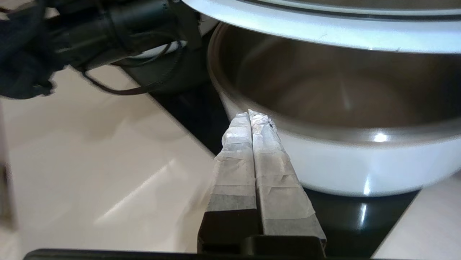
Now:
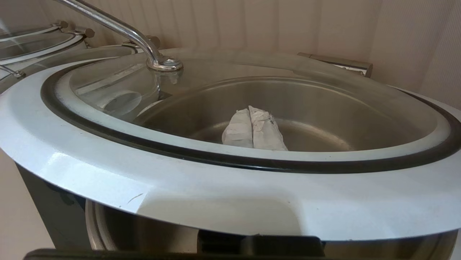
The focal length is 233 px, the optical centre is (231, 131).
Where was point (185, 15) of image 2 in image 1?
out of view
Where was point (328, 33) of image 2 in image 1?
out of view
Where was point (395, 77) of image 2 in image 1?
out of view
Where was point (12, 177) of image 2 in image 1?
[119, 81]
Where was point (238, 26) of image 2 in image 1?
out of view
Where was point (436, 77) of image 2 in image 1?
out of view
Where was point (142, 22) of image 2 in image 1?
out of view
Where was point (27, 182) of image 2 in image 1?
[132, 84]
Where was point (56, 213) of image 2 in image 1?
[164, 103]
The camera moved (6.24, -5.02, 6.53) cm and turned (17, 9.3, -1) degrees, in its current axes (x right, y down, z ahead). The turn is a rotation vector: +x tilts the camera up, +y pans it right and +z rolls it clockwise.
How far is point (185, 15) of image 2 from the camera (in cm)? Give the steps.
Match in image 1: out of view, so can't triangulate
Depth by eye ≈ 53.4 cm
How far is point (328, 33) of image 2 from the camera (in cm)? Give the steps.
Match in image 1: out of view, so can't triangulate
Depth by eye ≈ 34.4 cm
